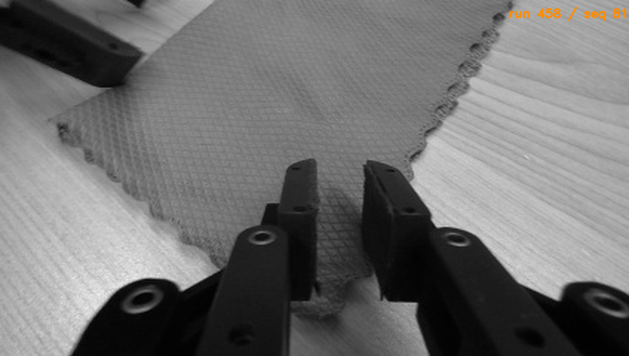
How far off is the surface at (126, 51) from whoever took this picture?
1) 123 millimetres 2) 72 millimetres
1
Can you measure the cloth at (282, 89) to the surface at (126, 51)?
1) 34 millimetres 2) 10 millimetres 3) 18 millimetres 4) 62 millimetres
4
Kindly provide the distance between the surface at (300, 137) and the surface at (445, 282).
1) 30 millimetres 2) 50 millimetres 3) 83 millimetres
3
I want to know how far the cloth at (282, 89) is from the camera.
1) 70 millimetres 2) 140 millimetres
2
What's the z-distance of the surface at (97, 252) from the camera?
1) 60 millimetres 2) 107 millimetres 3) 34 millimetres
2
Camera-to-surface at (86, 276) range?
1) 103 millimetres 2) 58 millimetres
1
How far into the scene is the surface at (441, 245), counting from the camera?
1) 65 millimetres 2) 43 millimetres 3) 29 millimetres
1
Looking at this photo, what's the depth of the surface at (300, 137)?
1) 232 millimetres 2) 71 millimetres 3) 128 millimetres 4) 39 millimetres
3
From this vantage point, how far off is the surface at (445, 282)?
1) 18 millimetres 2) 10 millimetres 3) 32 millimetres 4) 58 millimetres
4
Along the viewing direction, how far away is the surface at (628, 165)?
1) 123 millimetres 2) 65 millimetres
1
